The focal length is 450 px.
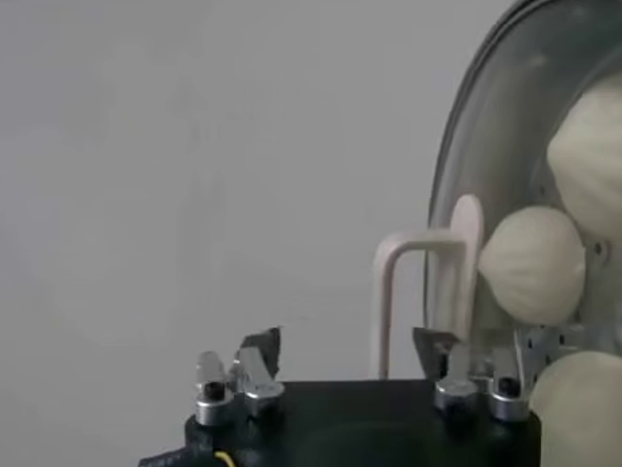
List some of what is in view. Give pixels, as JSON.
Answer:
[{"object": "white handle", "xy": [467, 252]}]

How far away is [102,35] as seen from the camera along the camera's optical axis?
0.517m

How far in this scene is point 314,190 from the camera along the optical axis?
53.8 cm

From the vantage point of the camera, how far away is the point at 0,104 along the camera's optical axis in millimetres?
530

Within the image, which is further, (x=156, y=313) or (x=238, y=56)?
(x=156, y=313)

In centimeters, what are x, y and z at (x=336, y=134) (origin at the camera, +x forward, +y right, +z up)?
(53.1, 3.0, 11.8)

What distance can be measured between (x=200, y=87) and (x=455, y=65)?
30.2 centimetres

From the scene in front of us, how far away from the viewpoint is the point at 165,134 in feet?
1.738

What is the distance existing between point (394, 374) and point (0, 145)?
55.5 centimetres

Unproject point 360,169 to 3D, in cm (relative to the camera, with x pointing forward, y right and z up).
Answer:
(53.6, 6.0, 7.7)

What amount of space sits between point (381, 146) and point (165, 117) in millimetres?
259

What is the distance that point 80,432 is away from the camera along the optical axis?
573mm

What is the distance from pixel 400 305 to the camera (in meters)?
0.558

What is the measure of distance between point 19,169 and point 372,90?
432 millimetres

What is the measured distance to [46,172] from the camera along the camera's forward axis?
0.538 meters

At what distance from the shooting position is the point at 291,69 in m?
0.521

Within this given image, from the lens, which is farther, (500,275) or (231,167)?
(231,167)

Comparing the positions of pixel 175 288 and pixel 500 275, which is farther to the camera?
pixel 175 288
